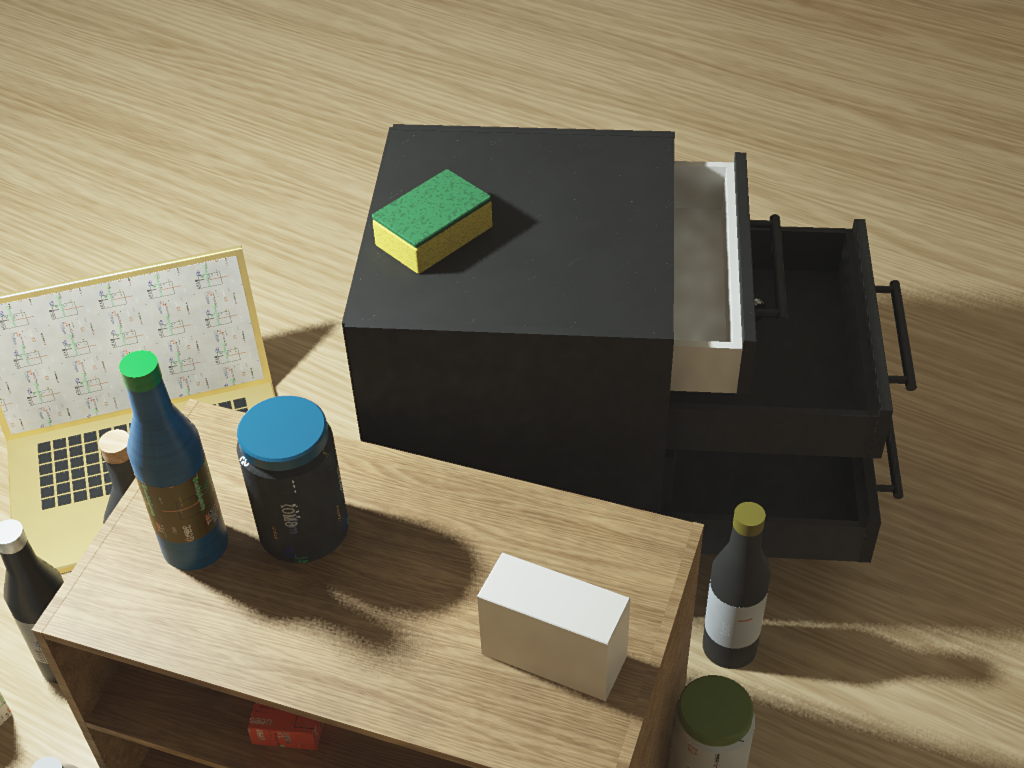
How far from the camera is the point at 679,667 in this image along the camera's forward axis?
1.330m

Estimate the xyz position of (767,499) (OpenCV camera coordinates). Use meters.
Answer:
(0.284, 0.128, 1.536)

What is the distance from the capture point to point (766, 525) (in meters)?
1.446

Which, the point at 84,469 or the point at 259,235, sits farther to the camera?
the point at 259,235

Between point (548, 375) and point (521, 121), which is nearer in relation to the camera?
point (548, 375)

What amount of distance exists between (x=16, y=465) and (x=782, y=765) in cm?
98.3

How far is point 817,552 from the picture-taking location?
1.472 m

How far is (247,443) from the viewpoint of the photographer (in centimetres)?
114.4

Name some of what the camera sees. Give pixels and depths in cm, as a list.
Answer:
- jar [712, 725]: 129.3 cm
- bottle [171, 469]: 113.4 cm

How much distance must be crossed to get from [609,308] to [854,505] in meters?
0.394

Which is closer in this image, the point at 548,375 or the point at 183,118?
the point at 548,375

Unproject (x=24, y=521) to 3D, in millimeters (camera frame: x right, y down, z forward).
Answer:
(-582, 164, 1654)

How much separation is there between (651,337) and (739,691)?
0.354 metres

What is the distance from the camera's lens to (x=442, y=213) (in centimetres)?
131.3

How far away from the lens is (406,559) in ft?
4.043

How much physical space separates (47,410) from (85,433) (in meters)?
0.054

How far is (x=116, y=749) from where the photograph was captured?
1369 mm

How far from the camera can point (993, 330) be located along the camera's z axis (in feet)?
6.069
